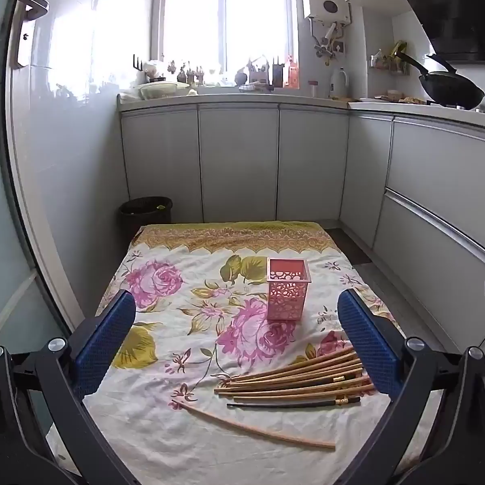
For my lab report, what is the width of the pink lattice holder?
6.9 cm

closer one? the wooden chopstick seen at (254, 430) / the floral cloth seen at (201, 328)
The wooden chopstick

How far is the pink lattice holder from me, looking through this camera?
43.4 cm

